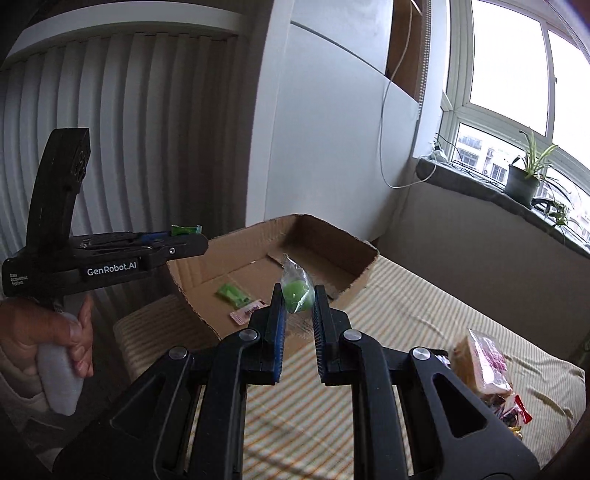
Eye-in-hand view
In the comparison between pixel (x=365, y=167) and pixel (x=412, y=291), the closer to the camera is pixel (x=412, y=291).
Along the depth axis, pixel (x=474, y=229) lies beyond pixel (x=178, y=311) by 33.0 centimeters.
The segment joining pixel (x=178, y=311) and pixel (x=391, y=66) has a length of 91.8 centimeters.
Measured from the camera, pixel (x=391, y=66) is 59.5 centimeters away.
